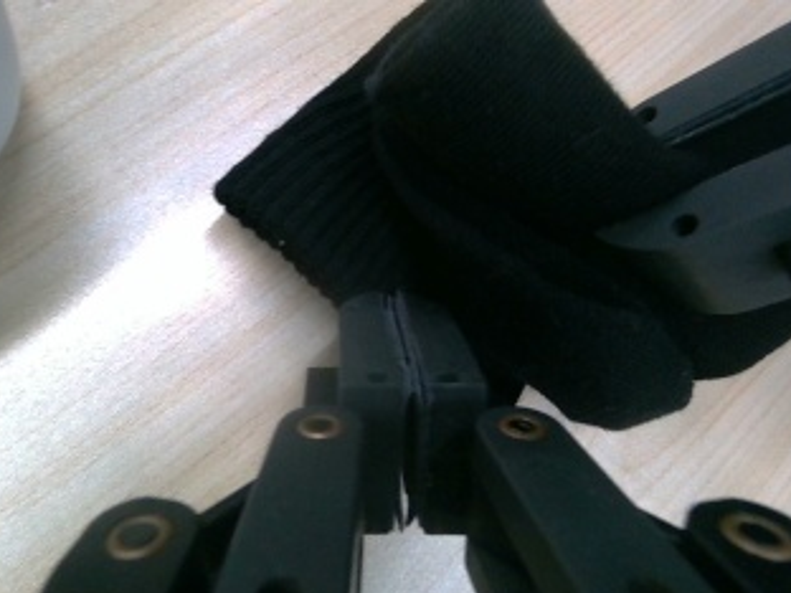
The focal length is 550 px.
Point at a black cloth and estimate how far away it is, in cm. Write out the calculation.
Position in the image: (442, 176)
Edge pixels: (346, 71), (690, 390)
Apparent size = sqrt((690 - 346)^2 + (390 - 71)^2) = 469 px
Physical size ≈ 7.6 cm
Distance = focal length * physical size / apparent size = 550 * 7.6 / 469 = 8.9 cm
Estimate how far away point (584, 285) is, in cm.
8.2
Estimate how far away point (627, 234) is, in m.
0.075
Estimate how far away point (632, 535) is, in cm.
4.8
